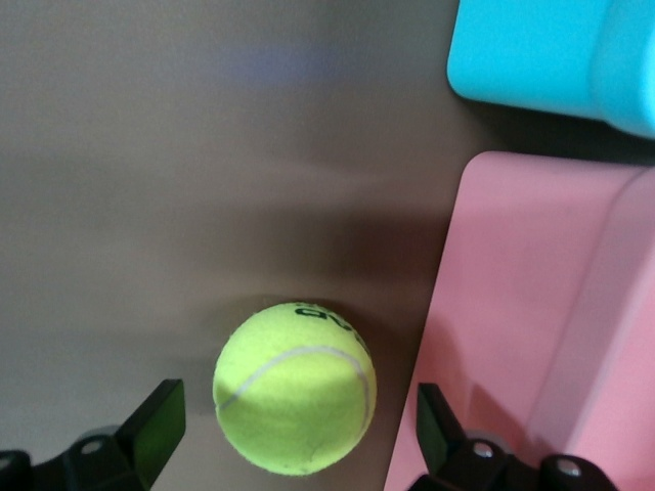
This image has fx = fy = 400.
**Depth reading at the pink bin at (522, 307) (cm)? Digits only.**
12.3

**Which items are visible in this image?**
Tennis ball, pink container, blue container, black gripper fingers

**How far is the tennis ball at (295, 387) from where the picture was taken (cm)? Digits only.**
13.6

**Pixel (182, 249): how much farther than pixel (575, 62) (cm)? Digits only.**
7.8

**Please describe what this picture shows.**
A yellow-green tennis ball rests on a grey surface near two black gripper fingers, with a pink container and a blue container on the right.

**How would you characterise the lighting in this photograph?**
Dim and uneven, with soft shadows

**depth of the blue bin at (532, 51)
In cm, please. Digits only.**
10.1

